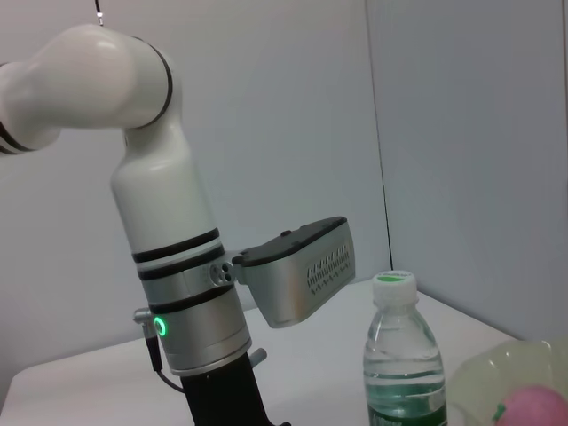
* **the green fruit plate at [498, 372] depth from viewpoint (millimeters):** 514
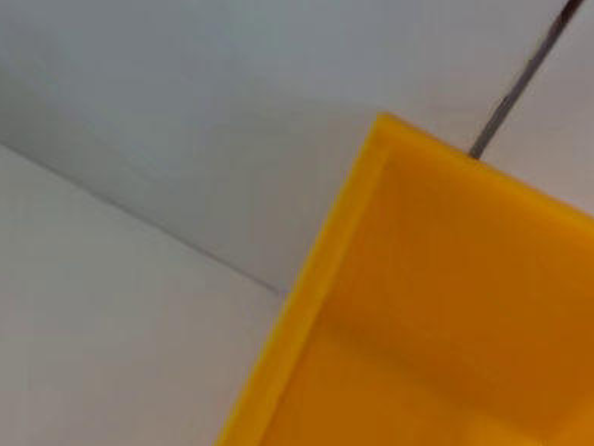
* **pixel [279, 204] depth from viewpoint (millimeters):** 369
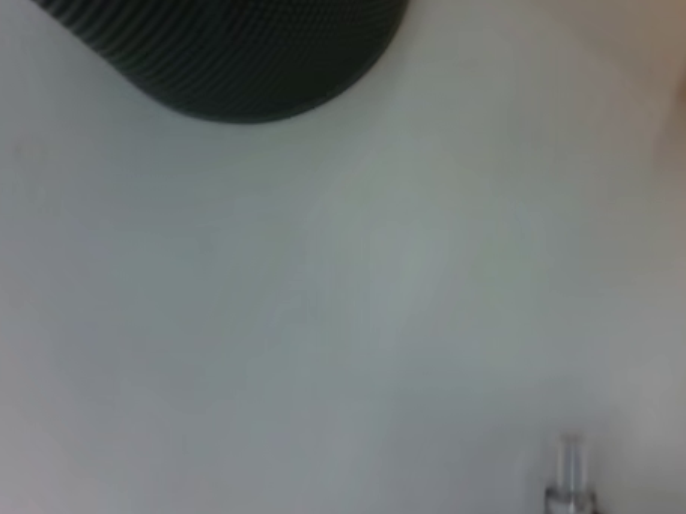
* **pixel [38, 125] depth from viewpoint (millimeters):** 215
